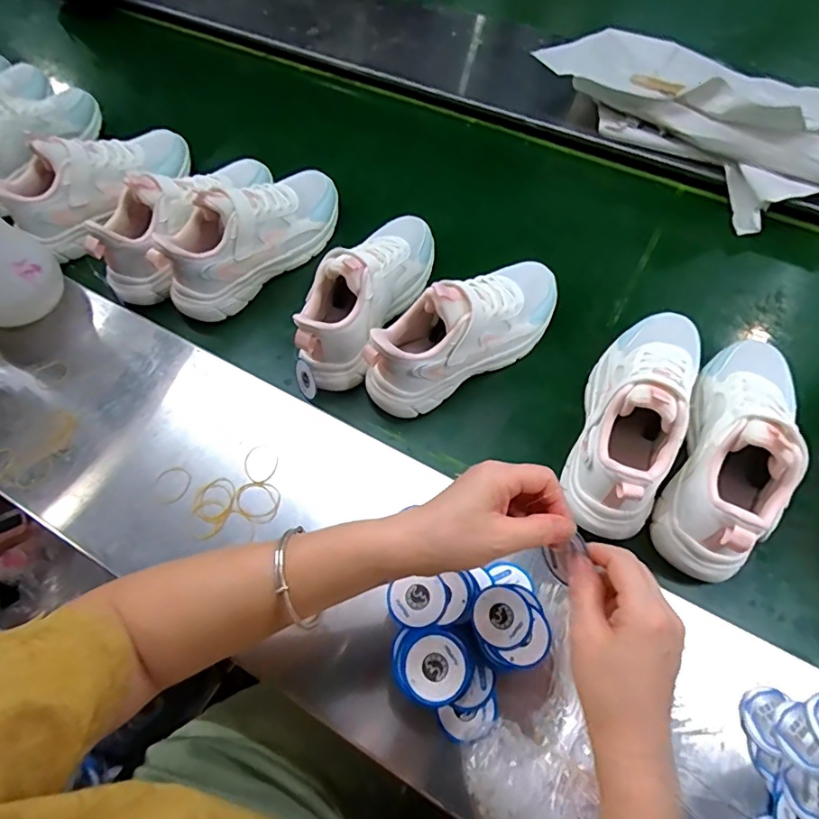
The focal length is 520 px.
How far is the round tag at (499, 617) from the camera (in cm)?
41.7
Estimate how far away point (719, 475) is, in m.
0.447
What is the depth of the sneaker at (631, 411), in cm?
51.4
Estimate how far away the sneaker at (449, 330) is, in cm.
56.8
